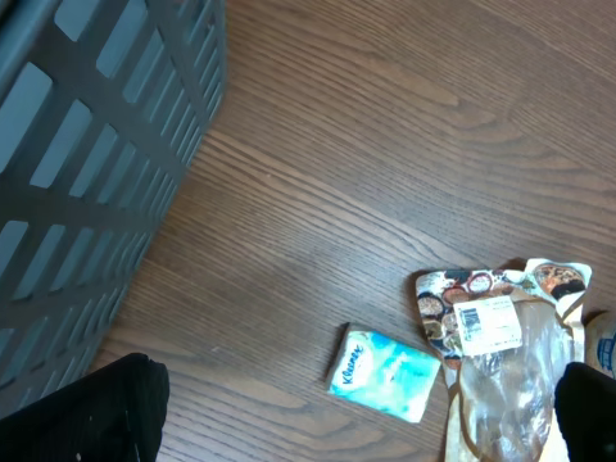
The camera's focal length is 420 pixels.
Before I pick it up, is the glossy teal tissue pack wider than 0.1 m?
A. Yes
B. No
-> B
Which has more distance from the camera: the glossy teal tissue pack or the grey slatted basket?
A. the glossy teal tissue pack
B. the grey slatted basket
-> A
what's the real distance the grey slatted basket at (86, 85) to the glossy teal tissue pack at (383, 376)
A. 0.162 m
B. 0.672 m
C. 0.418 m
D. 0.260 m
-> D
